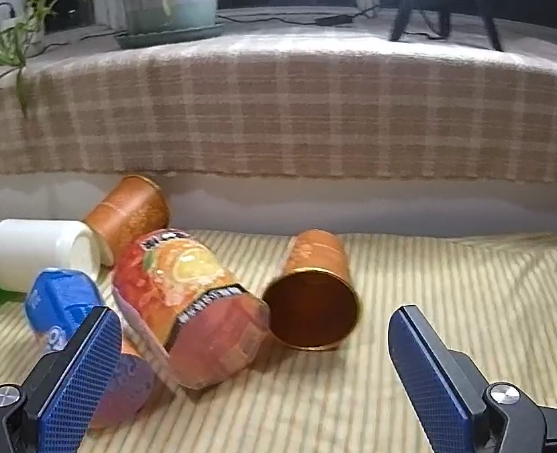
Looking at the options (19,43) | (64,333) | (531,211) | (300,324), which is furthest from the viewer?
(531,211)

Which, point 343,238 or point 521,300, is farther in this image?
point 343,238

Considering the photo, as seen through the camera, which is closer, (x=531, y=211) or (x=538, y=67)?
(x=538, y=67)

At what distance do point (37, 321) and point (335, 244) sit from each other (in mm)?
238

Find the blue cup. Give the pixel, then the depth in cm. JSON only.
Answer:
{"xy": [65, 298], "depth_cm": 25.8}

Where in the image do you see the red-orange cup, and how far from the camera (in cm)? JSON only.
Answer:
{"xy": [190, 304], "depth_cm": 23.7}

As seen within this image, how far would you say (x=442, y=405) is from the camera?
0.259ft

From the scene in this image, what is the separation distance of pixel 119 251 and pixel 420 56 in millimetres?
339

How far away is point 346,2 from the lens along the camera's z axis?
3.267 ft

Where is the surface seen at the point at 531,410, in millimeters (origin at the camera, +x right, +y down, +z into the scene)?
(52, 38, 67)

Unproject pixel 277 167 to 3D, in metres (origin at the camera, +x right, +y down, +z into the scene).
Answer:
(-0.001, -0.060, 0.418)

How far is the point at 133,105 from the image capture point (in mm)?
402

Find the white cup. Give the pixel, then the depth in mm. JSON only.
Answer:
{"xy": [38, 255], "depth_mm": 315}

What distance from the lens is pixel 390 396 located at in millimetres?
259

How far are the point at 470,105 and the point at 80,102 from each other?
1.347 feet

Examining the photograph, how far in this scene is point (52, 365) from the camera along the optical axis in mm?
82

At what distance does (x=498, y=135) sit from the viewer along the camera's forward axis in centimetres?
36.9

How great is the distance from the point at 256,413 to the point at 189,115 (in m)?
0.289

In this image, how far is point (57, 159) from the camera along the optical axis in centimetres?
44.8

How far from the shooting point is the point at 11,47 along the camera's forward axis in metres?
0.355

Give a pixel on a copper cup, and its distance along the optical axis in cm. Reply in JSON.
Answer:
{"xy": [313, 290], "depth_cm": 31.1}
